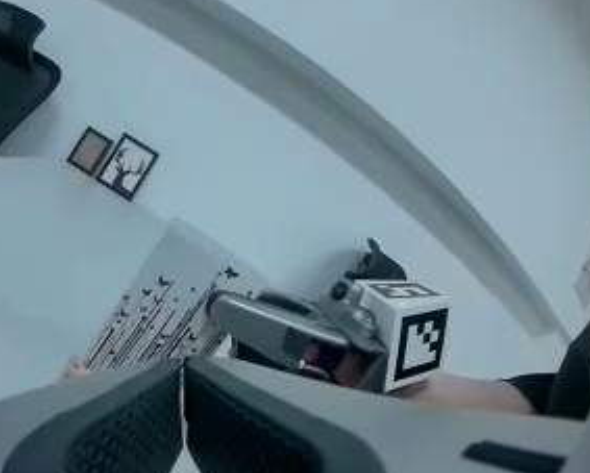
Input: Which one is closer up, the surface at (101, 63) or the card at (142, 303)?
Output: the card at (142, 303)
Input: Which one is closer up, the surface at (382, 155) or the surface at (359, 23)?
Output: the surface at (359, 23)
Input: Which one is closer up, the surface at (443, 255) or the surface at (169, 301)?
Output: the surface at (169, 301)
